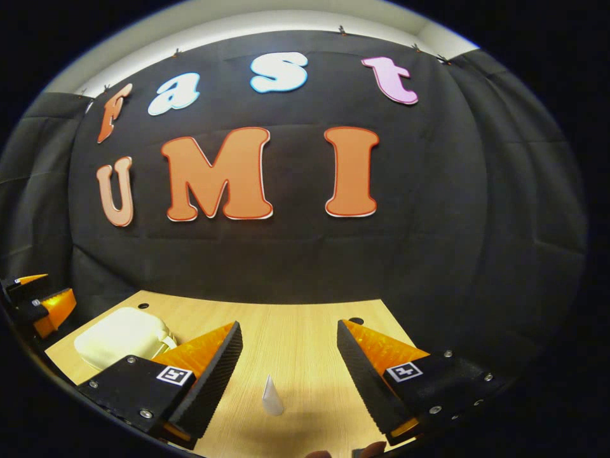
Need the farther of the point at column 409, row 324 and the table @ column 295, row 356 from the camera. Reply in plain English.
It would be the point at column 409, row 324.
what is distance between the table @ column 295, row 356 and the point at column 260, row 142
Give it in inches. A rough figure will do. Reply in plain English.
That's roughly 26 inches.
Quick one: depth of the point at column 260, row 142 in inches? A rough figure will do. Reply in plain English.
Somewhere near 20 inches.
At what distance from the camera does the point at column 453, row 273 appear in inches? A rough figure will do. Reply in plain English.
It's roughly 21 inches from the lens.
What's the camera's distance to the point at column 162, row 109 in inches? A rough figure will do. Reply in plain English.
18 inches, roughly.
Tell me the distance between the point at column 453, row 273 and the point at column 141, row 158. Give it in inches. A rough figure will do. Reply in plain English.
I get 45 inches.
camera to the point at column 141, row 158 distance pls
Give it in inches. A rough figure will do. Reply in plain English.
Looks like 20 inches.
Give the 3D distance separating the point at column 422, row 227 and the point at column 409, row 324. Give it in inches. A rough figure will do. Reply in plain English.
It comes to 17 inches.
